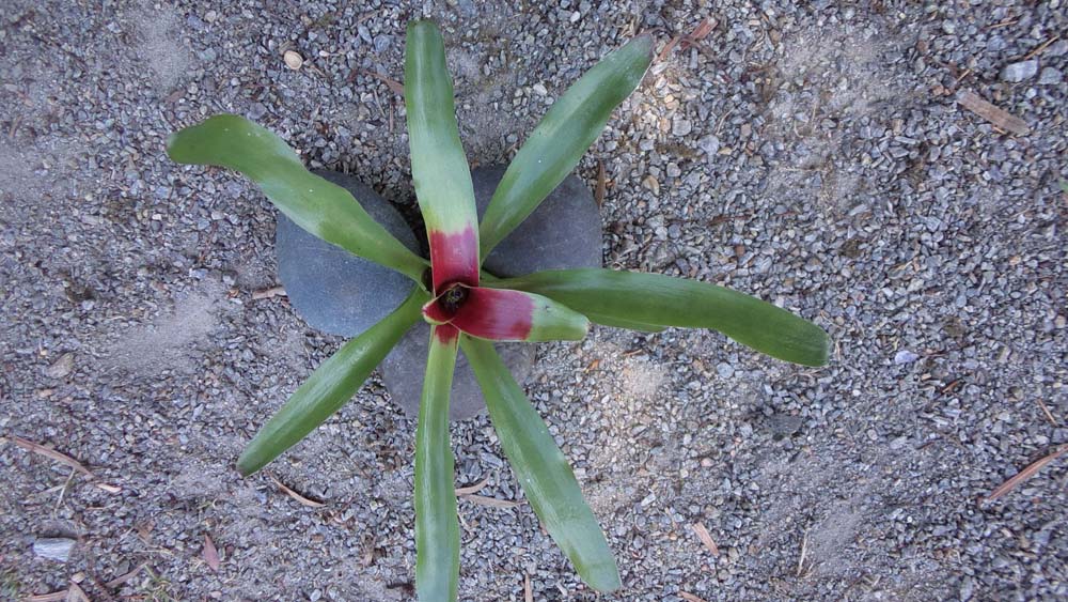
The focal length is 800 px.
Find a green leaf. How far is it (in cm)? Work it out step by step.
Location: (681, 307)
Edge pixels: (492, 284), (829, 342)
Size in the image = √((829 - 492)² + (342 - 284)²) = 342 px
Physical size ≈ 26.0 cm
Distance = focal length × physical size / size in the image = 800 × 26.0 / 342 = 60.8 cm
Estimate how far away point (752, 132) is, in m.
0.90
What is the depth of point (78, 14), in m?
0.90
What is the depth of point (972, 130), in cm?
88.3
